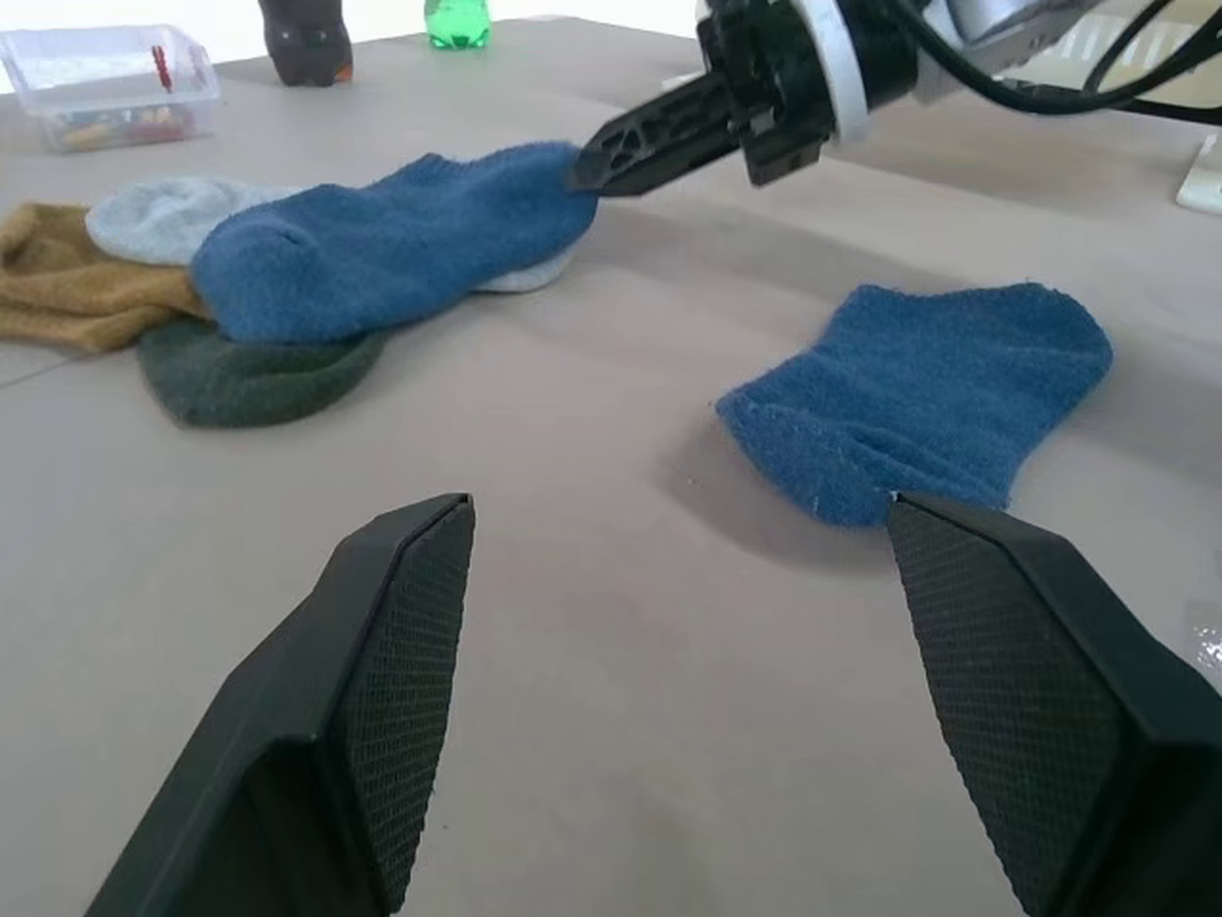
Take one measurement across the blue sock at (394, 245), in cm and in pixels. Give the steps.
True size ~ 15.7 cm
Opposite edges: (204, 298), (583, 193)
Apparent size = sqrt((583 - 204)**2 + (298 - 193)**2) = 393 px
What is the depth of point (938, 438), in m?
0.221
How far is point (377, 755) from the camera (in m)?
0.066
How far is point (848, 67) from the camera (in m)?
0.256
